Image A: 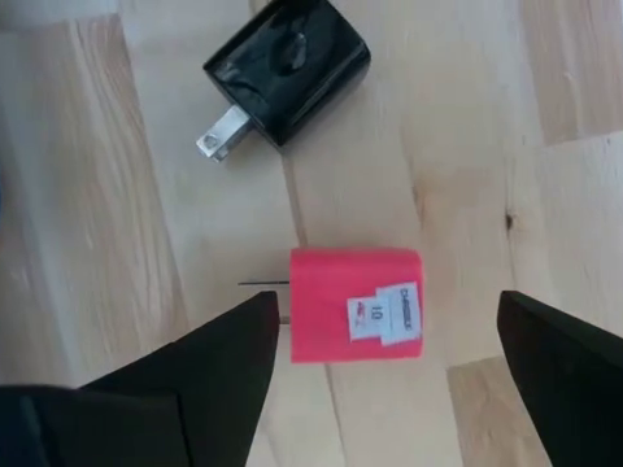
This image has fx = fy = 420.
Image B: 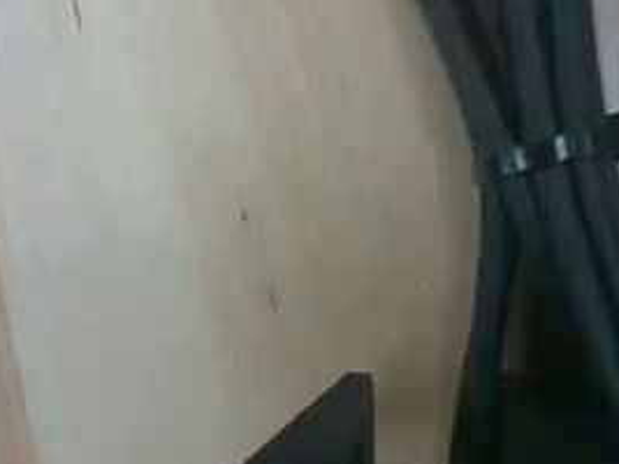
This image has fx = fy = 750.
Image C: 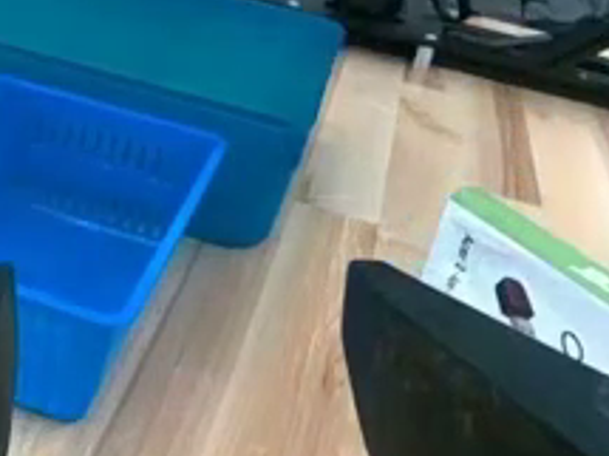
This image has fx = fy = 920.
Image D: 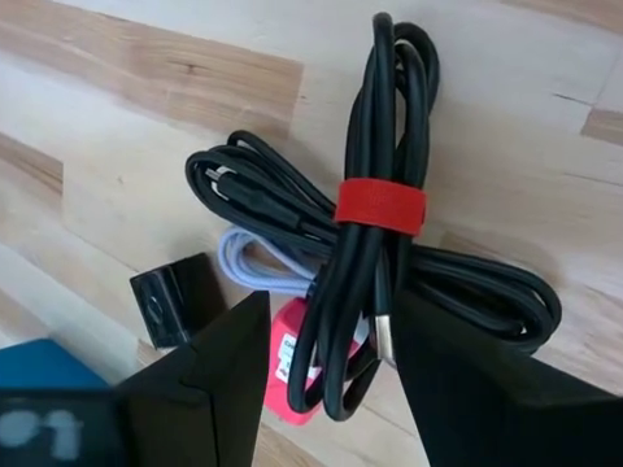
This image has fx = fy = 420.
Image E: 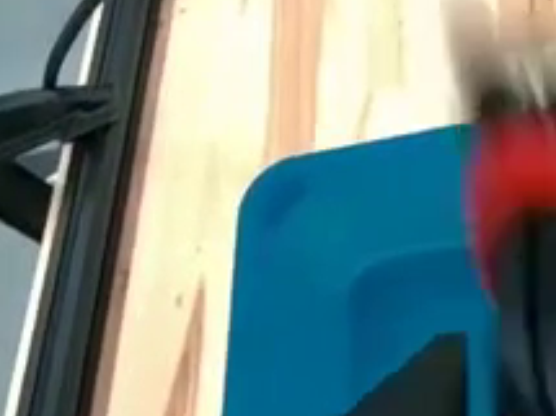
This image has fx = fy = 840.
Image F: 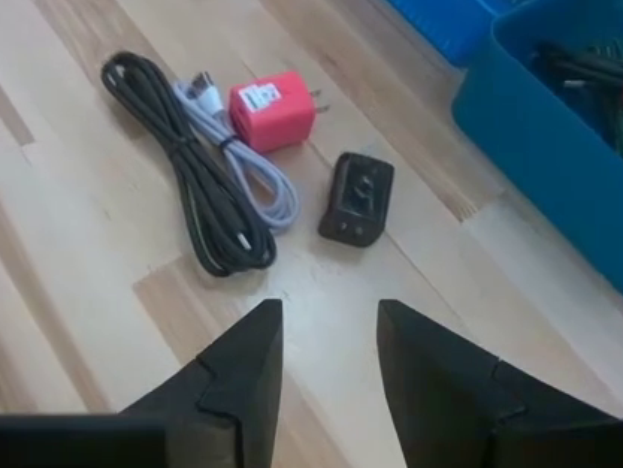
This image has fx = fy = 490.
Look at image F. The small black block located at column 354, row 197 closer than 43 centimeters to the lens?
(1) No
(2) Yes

2

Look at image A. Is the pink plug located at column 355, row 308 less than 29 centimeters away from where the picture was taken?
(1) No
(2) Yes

2

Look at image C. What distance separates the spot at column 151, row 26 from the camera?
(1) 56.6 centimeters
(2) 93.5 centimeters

1

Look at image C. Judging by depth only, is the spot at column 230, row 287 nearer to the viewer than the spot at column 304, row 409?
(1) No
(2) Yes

1

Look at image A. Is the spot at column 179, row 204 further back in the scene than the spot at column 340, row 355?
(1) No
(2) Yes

2

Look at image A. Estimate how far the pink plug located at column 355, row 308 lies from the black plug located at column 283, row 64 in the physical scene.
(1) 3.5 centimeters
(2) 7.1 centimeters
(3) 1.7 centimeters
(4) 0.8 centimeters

2

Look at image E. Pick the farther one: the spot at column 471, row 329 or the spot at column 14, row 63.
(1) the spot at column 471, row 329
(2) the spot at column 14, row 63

2

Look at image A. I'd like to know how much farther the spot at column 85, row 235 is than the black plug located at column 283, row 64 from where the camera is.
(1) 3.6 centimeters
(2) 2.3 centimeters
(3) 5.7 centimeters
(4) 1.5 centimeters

1

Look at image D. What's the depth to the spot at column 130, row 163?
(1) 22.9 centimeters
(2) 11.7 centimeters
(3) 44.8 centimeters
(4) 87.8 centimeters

1

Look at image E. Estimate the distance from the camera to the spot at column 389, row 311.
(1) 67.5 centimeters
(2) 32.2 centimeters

2

